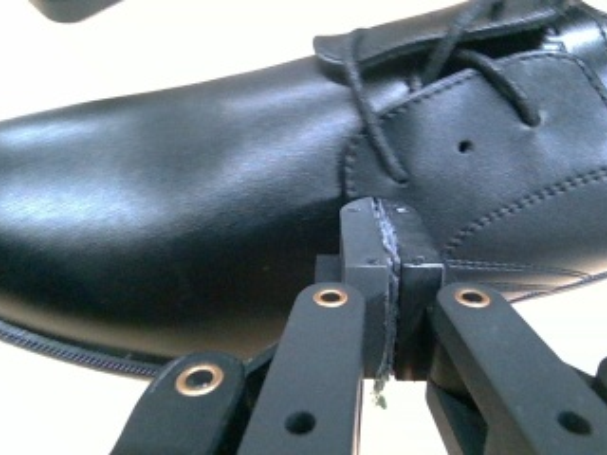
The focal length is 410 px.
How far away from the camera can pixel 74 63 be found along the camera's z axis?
0.626ft

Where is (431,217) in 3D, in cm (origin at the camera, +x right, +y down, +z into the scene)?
(3.4, -0.3, 10.7)

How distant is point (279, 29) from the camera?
8.54 inches

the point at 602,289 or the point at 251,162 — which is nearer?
the point at 251,162

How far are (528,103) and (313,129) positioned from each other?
5.4cm

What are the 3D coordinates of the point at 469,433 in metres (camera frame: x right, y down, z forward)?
(0.028, 0.034, 0.066)

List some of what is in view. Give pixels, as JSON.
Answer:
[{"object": "laces", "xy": [439, 57]}]

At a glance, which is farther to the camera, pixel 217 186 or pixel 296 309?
pixel 217 186

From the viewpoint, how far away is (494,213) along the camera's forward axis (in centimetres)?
10.3

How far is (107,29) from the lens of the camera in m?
0.200

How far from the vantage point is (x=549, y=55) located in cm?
9.8

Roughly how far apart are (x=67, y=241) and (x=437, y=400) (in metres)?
0.090

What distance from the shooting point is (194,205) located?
0.340ft

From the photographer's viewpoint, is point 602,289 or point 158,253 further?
point 602,289

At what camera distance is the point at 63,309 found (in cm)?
10.9

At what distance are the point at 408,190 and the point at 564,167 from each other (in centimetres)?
4.3

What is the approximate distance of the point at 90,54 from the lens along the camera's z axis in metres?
0.194
